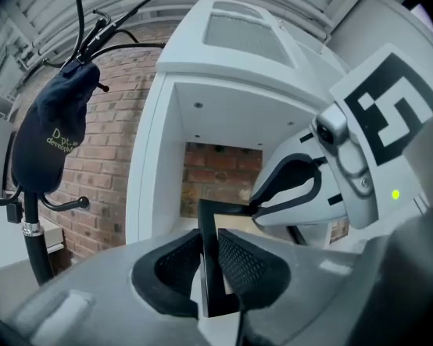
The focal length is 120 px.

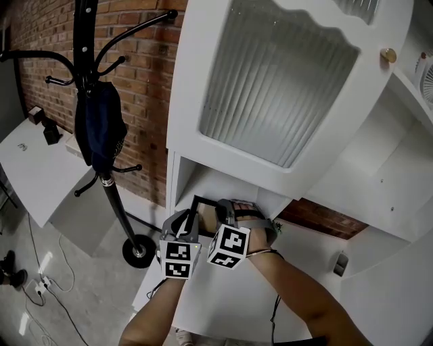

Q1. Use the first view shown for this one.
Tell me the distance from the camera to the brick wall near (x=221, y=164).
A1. 17.4 inches.

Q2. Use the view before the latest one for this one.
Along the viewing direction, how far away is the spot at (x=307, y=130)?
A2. 4.1 inches.

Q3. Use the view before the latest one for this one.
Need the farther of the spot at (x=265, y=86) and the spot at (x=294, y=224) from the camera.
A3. The spot at (x=265, y=86).

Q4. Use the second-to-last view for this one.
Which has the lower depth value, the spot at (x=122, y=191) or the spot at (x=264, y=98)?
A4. The spot at (x=264, y=98).

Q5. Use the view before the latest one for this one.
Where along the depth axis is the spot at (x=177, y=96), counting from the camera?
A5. 6.1 inches.

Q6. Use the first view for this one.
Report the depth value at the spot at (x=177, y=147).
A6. 8.4 inches.

